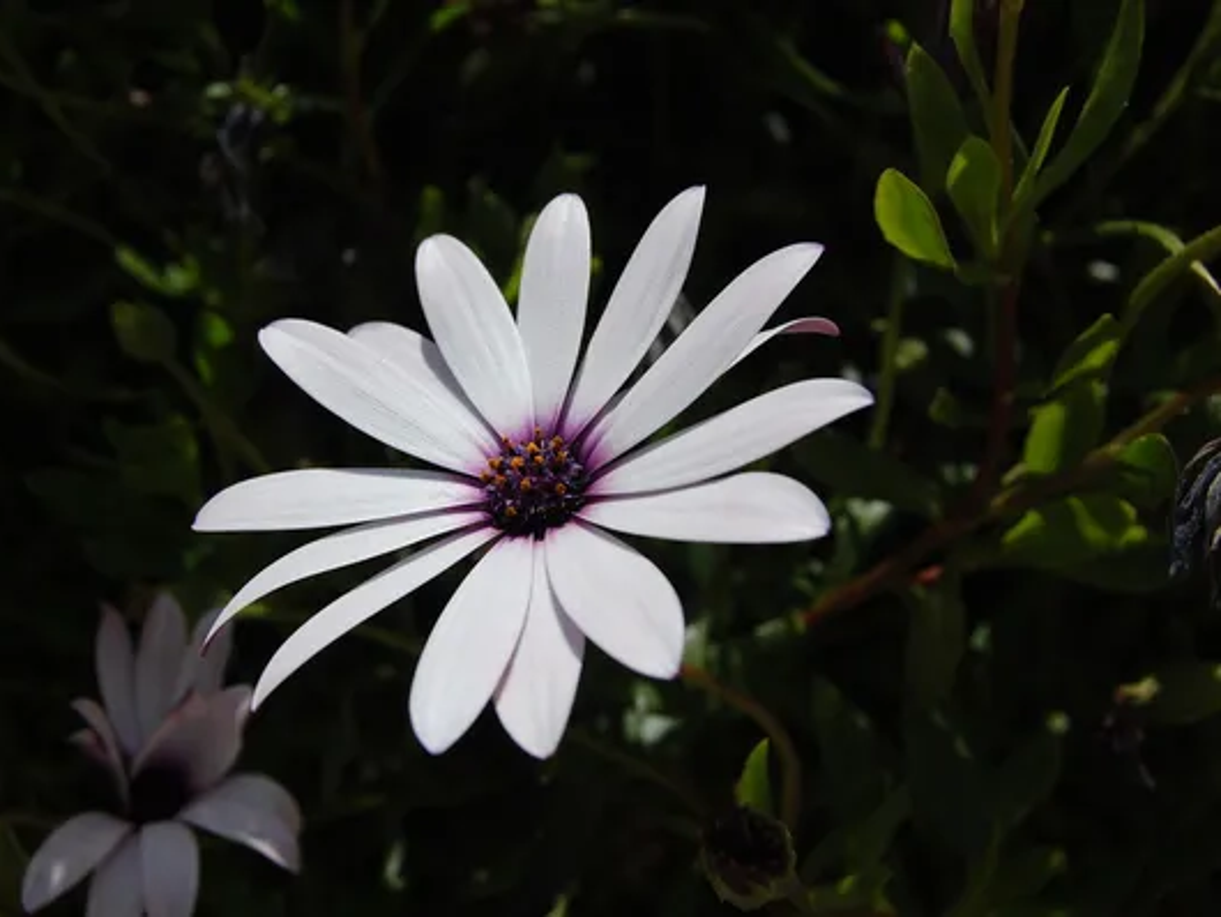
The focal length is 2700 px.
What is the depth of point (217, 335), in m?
0.320
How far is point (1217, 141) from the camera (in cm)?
32.1
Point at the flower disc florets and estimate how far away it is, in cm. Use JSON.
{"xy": [533, 484], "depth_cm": 26.6}
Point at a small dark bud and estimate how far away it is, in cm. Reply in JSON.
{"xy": [749, 858], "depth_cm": 26.5}
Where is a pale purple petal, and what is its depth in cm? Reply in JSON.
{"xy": [332, 498], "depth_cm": 25.8}
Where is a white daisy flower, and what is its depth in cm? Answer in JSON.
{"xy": [535, 466], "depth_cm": 26.8}
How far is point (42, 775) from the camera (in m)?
0.330
